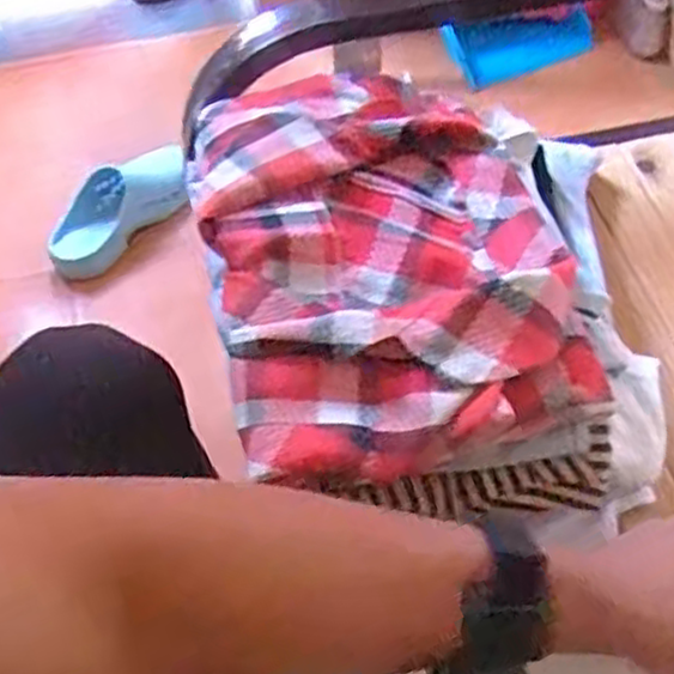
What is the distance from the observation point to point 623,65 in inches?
56.49

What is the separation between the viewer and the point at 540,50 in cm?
134.6

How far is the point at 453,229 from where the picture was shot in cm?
53.4

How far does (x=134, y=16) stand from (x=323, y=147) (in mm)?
1094

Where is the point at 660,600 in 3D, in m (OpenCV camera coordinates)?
(0.136, 0.111, 0.347)

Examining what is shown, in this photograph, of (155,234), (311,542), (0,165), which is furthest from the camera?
(0,165)

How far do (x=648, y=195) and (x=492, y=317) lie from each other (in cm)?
32.5

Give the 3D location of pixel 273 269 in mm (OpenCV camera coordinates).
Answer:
(-36, -38, 494)

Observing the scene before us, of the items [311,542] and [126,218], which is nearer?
[311,542]

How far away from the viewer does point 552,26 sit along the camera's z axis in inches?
51.30

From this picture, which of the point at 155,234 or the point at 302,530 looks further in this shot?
the point at 155,234

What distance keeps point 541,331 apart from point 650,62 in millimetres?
1183

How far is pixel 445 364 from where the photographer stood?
0.432m

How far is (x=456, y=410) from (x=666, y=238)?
33.1cm

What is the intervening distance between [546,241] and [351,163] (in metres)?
0.144

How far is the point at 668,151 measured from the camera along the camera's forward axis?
0.722 meters

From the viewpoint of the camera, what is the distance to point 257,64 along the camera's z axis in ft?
2.078

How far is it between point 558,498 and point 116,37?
4.191 ft

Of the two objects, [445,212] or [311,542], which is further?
[445,212]

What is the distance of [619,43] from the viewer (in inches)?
55.15

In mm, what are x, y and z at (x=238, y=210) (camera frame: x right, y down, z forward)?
(-59, -77, 522)

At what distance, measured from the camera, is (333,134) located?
559 millimetres

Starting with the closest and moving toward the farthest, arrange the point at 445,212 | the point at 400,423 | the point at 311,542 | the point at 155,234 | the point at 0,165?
the point at 311,542
the point at 400,423
the point at 445,212
the point at 155,234
the point at 0,165
